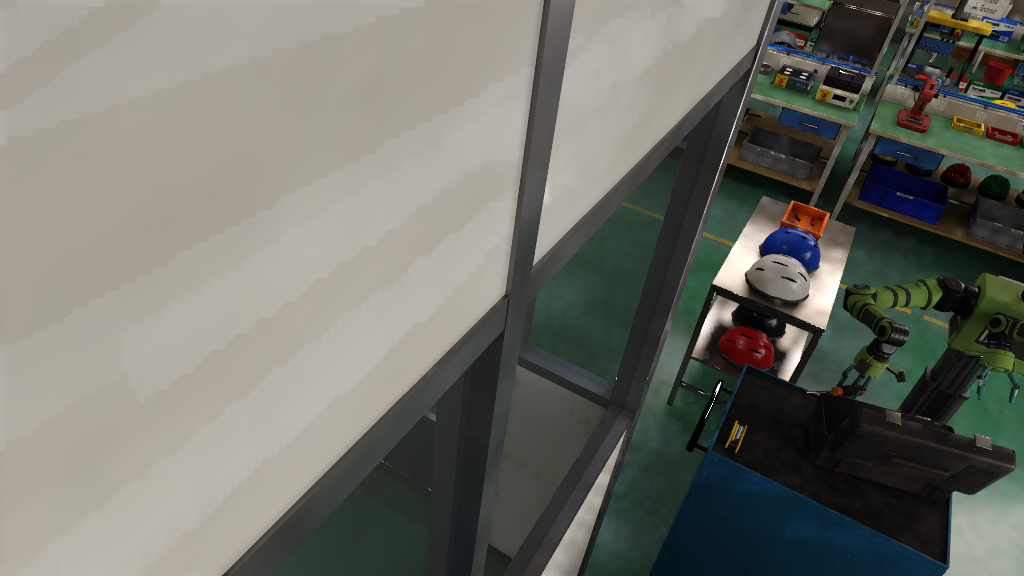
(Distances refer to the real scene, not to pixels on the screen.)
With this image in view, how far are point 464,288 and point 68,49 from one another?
33.5 centimetres

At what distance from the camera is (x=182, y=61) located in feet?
0.73

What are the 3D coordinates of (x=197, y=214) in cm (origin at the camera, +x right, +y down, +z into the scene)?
(-12.1, -2.8, 25.4)

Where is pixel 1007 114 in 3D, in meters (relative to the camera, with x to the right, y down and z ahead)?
(3.555, -1.245, 4.759)

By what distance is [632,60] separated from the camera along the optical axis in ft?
2.11

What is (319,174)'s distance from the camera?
30.7 cm

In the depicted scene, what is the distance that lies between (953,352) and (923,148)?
269.5 centimetres

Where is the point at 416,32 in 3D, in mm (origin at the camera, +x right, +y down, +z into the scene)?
(-47, -127, 329)

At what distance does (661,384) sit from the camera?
3.58 m

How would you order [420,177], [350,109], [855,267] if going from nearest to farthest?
1. [350,109]
2. [420,177]
3. [855,267]

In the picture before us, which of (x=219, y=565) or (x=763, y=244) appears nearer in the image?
(x=219, y=565)

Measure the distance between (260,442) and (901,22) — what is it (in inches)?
429.67

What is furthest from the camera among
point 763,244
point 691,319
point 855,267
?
point 855,267

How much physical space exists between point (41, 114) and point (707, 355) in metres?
3.29

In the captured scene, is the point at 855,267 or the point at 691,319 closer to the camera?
the point at 691,319

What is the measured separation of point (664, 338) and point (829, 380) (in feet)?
8.05

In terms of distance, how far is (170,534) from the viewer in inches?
12.43

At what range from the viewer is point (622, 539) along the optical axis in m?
2.83

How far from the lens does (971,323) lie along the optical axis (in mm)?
2141

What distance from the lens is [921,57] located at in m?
8.88

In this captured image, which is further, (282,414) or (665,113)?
(665,113)

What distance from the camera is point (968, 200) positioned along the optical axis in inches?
206.93

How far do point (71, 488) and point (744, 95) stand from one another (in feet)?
4.26
